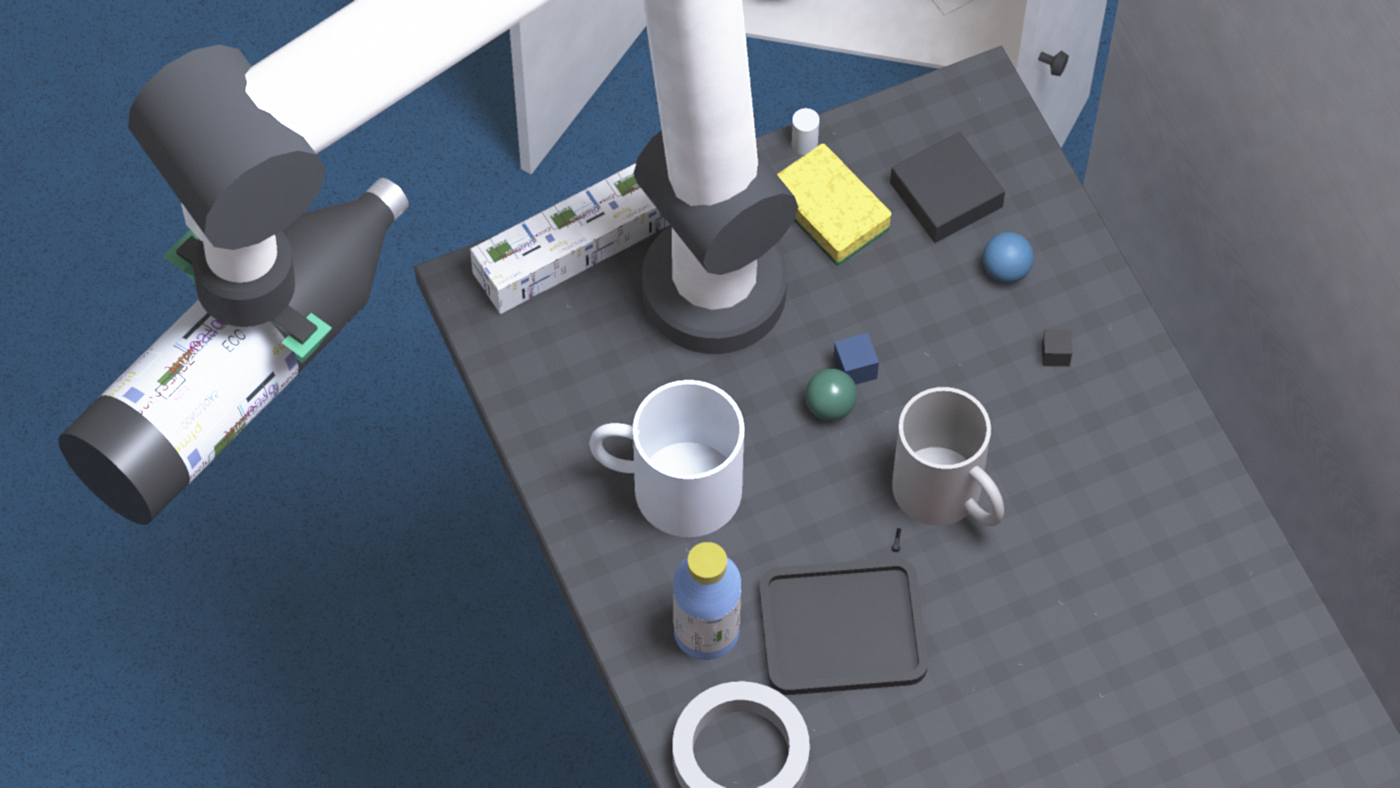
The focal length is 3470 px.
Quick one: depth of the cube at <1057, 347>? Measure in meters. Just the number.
2.87
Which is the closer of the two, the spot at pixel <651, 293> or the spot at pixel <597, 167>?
spot at pixel <651, 293>
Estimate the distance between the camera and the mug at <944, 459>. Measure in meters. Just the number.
2.84
